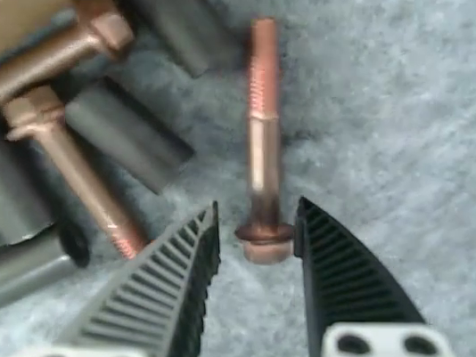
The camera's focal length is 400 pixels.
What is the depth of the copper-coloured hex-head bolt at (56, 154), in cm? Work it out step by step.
Actual size ≈ 4.7 cm
Edge pixels: (20, 96), (103, 231)
Size in the image = √((103 - 20)² + (231 - 96)²) = 158 px
Depth = focal length · actual size / size in the image = 400 · 4.7 / 158 = 11.9 cm
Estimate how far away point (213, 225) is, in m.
0.115
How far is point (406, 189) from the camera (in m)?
0.131
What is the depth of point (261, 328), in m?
0.143
